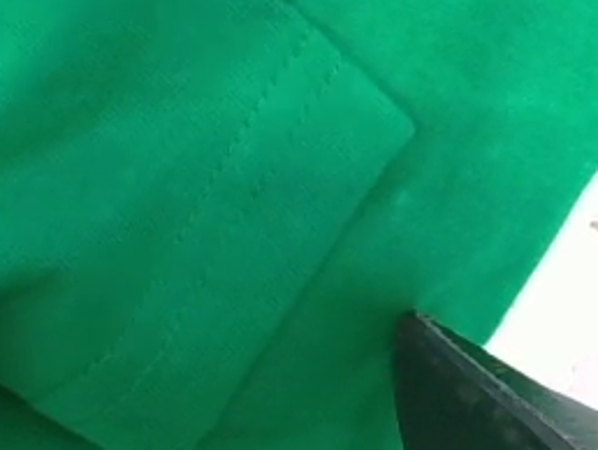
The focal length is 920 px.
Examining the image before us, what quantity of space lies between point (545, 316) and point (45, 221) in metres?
0.09

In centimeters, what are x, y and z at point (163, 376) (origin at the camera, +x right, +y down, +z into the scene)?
(-2.2, 2.4, 14.3)

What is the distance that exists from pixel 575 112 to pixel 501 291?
0.03 m

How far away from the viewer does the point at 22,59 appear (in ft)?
0.41

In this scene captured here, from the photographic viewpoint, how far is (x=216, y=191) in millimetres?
138

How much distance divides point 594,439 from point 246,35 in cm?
7.3

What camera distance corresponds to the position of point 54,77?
128 mm

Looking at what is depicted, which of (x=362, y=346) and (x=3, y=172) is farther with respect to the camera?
(x=362, y=346)

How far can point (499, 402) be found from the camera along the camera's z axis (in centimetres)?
10.5

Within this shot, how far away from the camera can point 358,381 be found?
0.15 m

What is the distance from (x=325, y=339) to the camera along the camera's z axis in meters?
0.15

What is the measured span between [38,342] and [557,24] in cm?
9.3

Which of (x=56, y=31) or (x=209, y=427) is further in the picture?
(x=209, y=427)

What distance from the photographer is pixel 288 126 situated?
0.452 ft

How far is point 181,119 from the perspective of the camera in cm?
13.5

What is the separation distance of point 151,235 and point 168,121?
1.7cm

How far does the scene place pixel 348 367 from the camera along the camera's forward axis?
0.15m

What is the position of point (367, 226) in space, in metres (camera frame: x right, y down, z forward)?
(0.010, 0.000, 0.145)

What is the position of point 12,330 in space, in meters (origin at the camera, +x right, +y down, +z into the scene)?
(-0.045, 0.017, 0.138)

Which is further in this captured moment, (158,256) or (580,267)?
(580,267)
